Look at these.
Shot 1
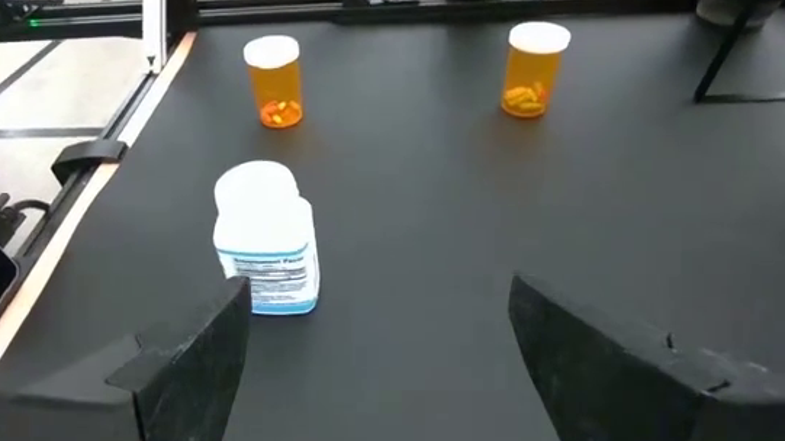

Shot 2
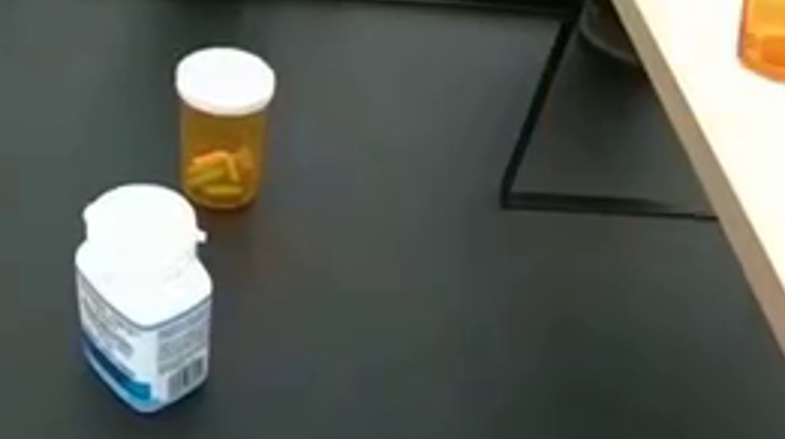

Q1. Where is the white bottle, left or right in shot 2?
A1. left

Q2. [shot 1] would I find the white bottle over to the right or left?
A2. left

